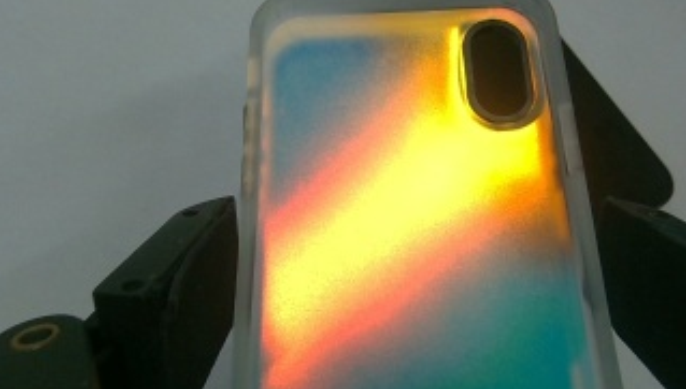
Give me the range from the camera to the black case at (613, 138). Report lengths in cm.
18.3 cm.
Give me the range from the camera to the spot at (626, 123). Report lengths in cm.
18.8 cm.
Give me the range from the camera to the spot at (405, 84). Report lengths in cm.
9.7 cm.
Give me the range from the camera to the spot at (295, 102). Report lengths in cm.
9.8 cm.
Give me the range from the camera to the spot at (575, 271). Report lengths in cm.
8.2 cm.
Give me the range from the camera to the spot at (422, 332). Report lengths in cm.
8.1 cm.
